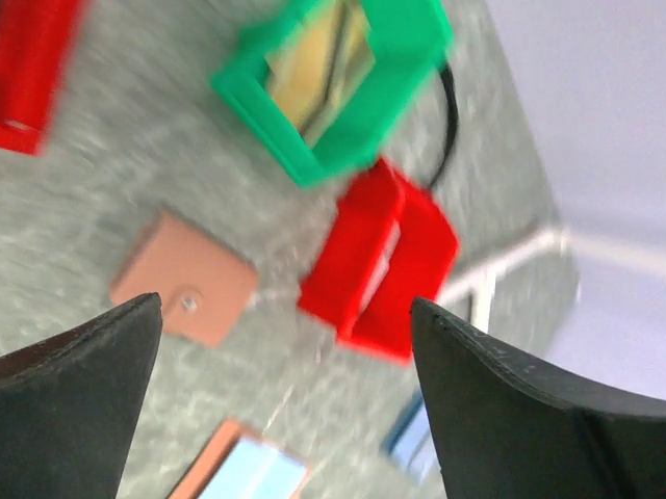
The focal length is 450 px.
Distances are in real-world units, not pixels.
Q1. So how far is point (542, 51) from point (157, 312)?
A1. ~57.9 centimetres

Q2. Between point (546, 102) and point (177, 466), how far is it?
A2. ~62.6 centimetres

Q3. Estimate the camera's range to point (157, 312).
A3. ~14.5 centimetres

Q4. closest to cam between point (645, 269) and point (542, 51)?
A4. point (542, 51)

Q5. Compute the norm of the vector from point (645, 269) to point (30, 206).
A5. ~92.0 centimetres

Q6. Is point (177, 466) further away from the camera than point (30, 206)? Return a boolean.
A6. true

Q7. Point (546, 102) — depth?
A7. ~62.2 centimetres

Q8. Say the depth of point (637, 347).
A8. ~92.2 centimetres

